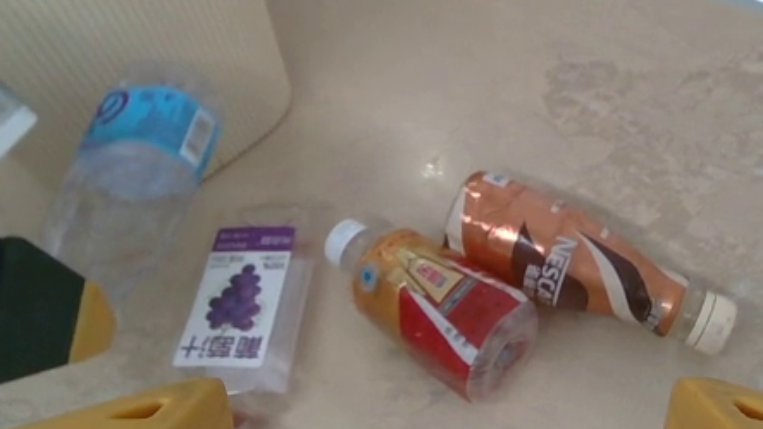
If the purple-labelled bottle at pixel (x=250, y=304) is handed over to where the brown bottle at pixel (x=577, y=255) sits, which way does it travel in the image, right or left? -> right
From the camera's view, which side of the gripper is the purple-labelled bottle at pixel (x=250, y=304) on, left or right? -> left
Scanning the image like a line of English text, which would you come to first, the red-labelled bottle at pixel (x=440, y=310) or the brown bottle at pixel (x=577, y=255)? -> the red-labelled bottle
